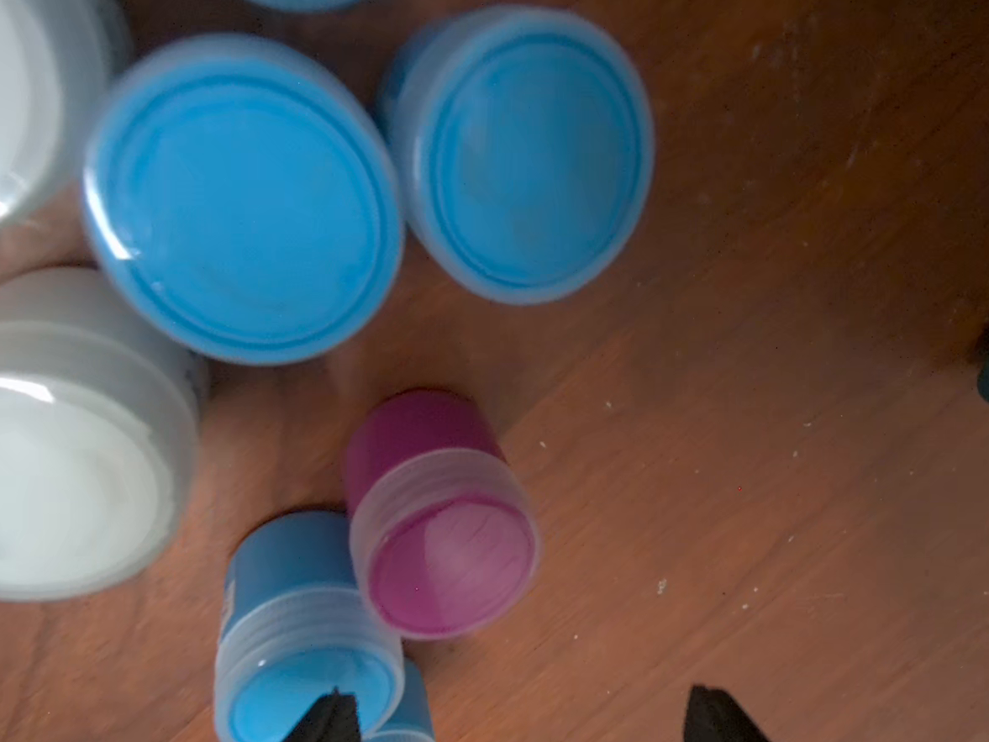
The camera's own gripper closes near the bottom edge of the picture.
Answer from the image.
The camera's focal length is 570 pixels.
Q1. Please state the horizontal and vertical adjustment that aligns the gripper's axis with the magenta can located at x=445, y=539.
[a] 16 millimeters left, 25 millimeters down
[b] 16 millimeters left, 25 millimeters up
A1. [b] 16 millimeters left, 25 millimeters up

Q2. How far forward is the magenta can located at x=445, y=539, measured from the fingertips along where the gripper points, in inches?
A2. 0.6 inches.

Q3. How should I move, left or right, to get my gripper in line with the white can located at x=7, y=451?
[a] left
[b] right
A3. [a] left

